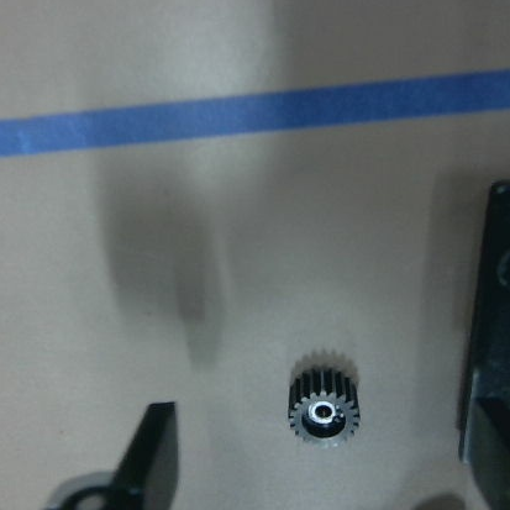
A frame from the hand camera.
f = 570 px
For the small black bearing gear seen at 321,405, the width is 2 centimetres.
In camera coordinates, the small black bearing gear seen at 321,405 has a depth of 17 centimetres.
